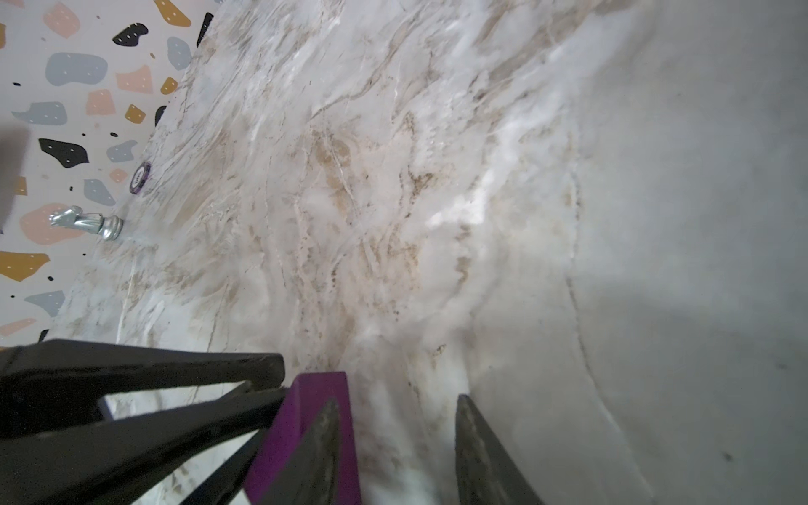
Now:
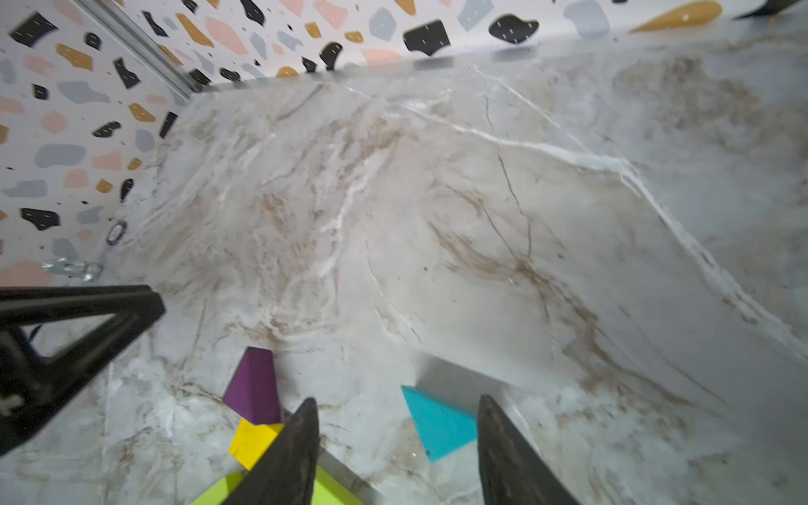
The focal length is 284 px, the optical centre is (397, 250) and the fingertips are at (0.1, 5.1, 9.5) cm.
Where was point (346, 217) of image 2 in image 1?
[498, 198]
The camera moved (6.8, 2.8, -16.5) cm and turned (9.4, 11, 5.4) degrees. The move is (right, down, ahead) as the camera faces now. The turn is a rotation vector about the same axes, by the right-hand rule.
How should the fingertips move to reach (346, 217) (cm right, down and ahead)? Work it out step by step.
In image 1: (498, 198)
Lens distortion: small
Without the rotation = (498, 198) rotated by (-9.4, -11, -5.4) degrees = (436, 240)
Shift in x = 436 - 346 = 90 px
Pixels from centre = 436 - 397 = 39 px
Depth = (focal length · move right - pixels from centre · move ahead) / shift = (284 · 6.8 - 39 · (-16.5)) / 90 = (1931.2 - (-643.5)) / 90 = 2574.7 / 90 = 28.6 cm
Right of the camera ≈ -5.2 cm
Down from the camera ≈ -3.1 cm
Offset = (right, down, depth) - fingertips = (-5.2, -3.1, 28.6) - (0.1, 5.1, 9.5) = (-5.3, -8.2, 19.1) cm
Would the fingertips close on that exact spot? no
